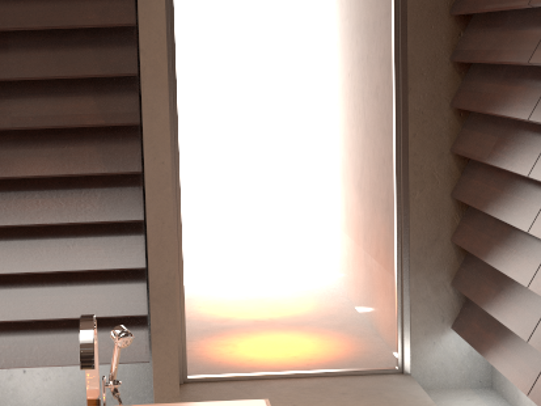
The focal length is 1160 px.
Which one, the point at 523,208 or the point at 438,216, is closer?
the point at 523,208

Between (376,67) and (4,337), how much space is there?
1.89 m

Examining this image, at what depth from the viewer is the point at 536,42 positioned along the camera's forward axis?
394 cm

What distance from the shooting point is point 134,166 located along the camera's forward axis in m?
4.48

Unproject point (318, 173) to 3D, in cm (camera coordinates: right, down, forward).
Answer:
(20, -12, 492)

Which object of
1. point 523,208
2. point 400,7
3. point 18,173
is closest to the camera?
point 523,208

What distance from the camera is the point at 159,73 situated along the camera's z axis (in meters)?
4.26

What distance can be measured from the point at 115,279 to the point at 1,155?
0.67m

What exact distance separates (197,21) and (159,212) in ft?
3.00

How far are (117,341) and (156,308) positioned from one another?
55.5 inches

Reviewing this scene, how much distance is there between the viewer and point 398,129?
493 cm

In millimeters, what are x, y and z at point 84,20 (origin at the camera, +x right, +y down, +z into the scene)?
(-709, -697, 4381)

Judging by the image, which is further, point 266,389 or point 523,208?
point 266,389

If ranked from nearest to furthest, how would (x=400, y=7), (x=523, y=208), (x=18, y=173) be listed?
(x=523, y=208), (x=18, y=173), (x=400, y=7)

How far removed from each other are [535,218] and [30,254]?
190 centimetres

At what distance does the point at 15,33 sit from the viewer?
445 cm

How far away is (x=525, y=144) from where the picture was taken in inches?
163

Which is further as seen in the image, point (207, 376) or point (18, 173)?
point (207, 376)

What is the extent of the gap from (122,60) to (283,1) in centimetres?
78

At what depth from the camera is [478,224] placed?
4763mm

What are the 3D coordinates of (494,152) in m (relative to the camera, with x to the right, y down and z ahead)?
(0.83, -0.19, 4.40)

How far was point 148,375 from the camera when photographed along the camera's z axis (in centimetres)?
477

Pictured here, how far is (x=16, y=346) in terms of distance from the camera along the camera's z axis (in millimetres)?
4554
